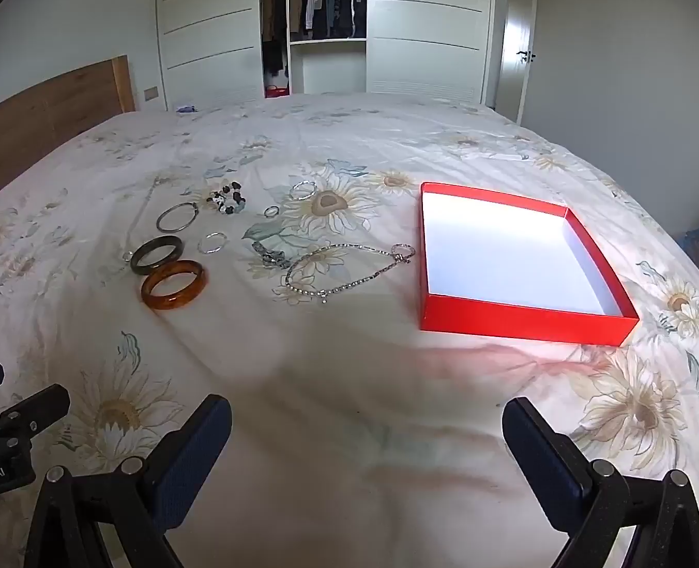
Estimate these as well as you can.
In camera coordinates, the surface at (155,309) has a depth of 274 mm.
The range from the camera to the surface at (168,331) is 254 mm.
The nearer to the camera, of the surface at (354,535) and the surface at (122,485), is the surface at (122,485).
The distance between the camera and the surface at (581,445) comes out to 158 mm.
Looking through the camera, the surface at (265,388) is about 215 mm away.
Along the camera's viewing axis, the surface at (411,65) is 1732 mm out.
